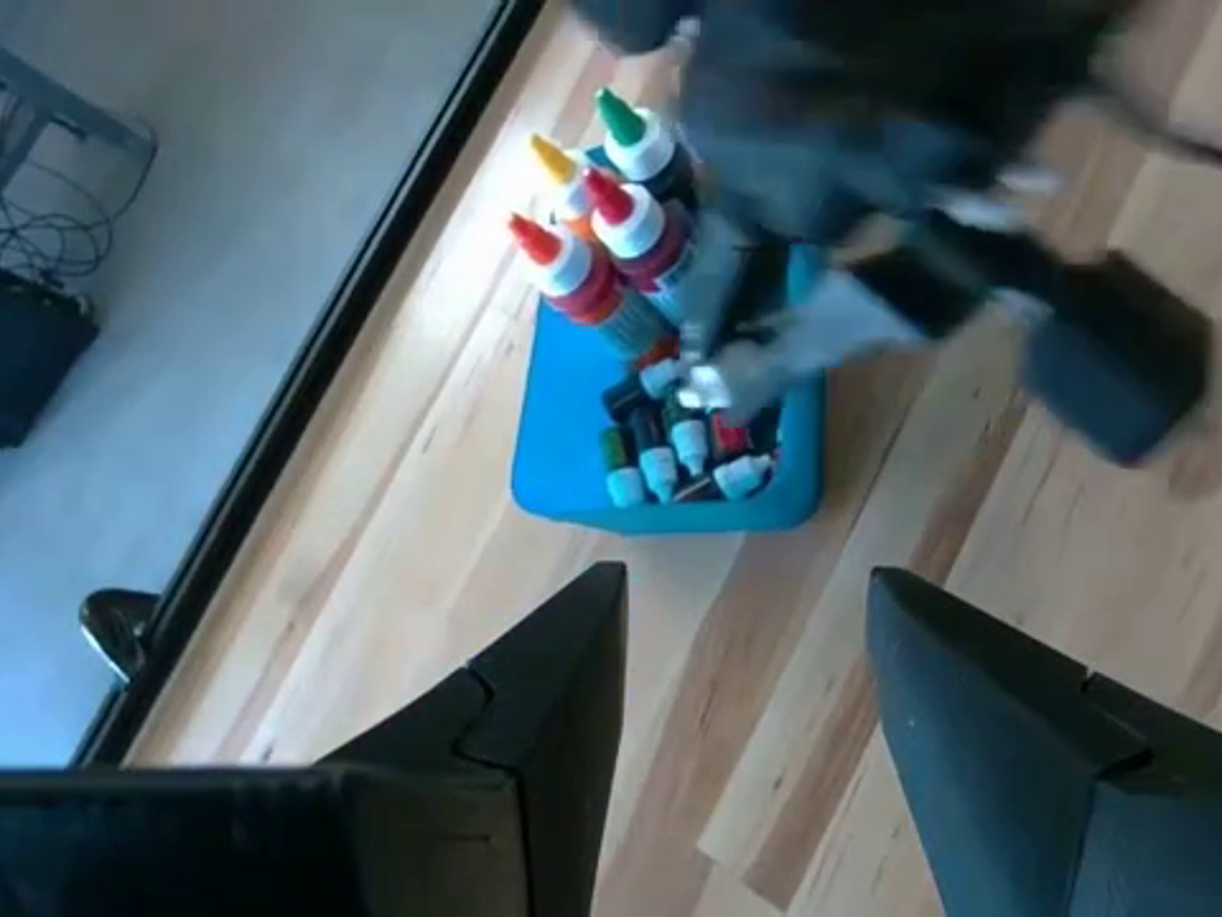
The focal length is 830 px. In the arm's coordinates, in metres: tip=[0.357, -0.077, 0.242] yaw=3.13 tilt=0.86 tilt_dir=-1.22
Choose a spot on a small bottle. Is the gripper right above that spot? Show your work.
Small bottle: pixel (642, 227)
Going straight down, the gripper lands at: (954, 763)
Offset right in the picture: about -0.086 m
Offset up in the picture: about 0.202 m
Picture right, in the arm's axes = (cos(yaw), sin(yaw)) = (cos(3.13), sin(3.13)) = (-1.000, 0.012)
Picture up, in the arm's axes = (-sin(yaw), cos(yaw)) = (-0.012, -1.000)
Move = offset right * picture right + offset up * picture up = -0.086 * (-1.000, 0.012) + 0.202 * (-0.012, -1.000) = (0.084, -0.203) m
New position = tip + move = (0.357, -0.077) + (0.084, -0.203) = (0.441, -0.280) m
Length of the move = sqrt(0.084^2 + (-0.203)^2) = 0.220 m
Lined up (within 0.02 m)? 0.220 >= 0.02, so no
